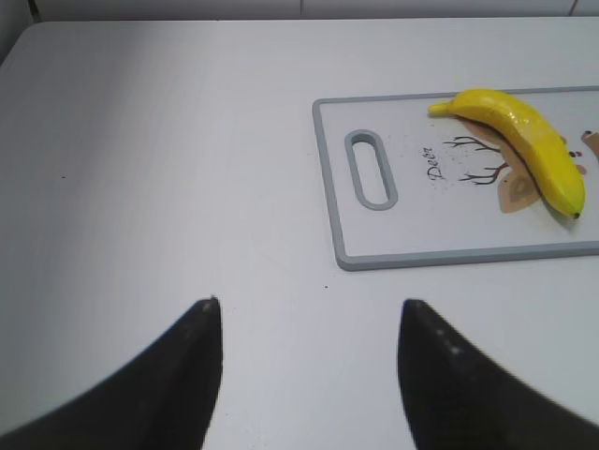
What distance separates point (529, 157) from the camera? 45.1 cm
Tell me the depth offset from point (12, 320) to point (465, 60). 23.5 cm
Does point (347, 319) fall at a range of less than 50 cm from the camera? (Y/N) Y
